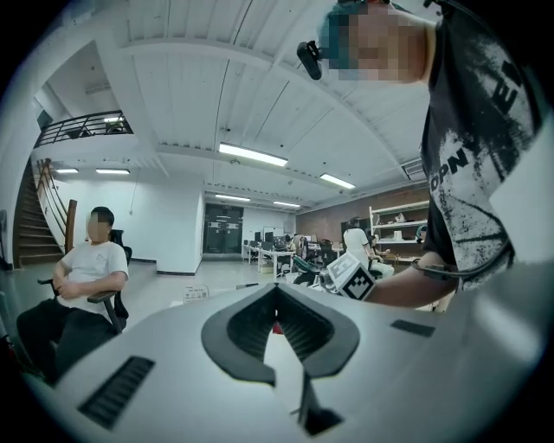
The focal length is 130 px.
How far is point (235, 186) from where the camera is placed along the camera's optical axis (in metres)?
4.332

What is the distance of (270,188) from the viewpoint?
448.2 cm

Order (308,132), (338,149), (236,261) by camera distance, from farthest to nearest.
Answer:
(236,261), (338,149), (308,132)

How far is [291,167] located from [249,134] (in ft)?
4.621

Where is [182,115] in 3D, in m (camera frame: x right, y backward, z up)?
(-1.444, -1.433, 1.624)

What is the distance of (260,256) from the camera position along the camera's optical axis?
4028 mm

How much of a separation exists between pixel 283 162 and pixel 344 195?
3250mm

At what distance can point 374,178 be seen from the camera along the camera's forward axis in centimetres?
315.7

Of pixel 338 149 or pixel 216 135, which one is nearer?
pixel 216 135

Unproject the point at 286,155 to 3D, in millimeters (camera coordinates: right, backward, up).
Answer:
(248, -2655, 1409)

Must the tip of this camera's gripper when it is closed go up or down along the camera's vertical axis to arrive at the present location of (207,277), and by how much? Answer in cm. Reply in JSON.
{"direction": "down", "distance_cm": 149.7}

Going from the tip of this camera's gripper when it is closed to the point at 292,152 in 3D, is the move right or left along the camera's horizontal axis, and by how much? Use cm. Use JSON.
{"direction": "right", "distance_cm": 34.2}

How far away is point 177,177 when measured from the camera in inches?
121.70

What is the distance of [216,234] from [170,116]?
156.47 inches

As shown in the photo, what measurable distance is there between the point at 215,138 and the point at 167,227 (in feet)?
8.520

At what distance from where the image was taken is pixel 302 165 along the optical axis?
3045mm

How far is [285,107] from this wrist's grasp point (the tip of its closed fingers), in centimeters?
215.5

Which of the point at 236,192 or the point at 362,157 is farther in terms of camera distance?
the point at 236,192

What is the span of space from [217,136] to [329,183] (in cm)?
330.7

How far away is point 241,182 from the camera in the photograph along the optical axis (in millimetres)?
4000

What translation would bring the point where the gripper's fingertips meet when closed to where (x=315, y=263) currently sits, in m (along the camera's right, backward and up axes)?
(1.585, -4.824, -1.682)

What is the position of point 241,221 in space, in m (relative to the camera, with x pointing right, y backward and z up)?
(-1.303, -4.969, -0.040)

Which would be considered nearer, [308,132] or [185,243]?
[308,132]

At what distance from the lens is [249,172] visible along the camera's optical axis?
134.39 inches

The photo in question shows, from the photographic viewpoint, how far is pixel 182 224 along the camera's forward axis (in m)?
3.083

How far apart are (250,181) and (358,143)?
3.056 meters

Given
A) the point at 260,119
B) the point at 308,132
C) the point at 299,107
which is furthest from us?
the point at 308,132
